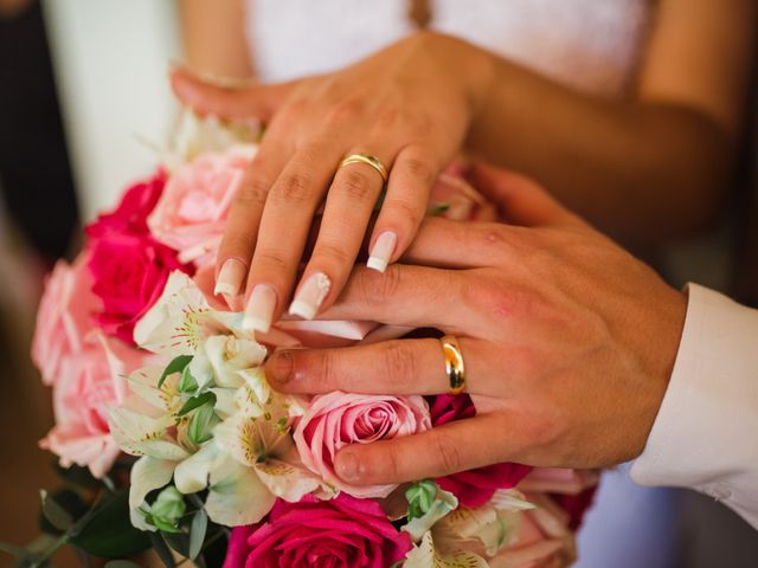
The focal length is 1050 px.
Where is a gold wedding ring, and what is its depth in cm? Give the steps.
Position in the image: (454, 363)
Edges: (448, 335), (460, 393)
Size in the image = sqrt((460 - 448)^2 + (393 - 335)^2) = 59 px
Real size: about 2.0 cm
Distance from the camera = focal length * real size / size in the image = 1050 * 2.0 / 59 = 35.6 cm
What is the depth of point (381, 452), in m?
0.34
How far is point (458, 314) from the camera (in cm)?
36.0
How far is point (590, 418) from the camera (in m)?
0.37
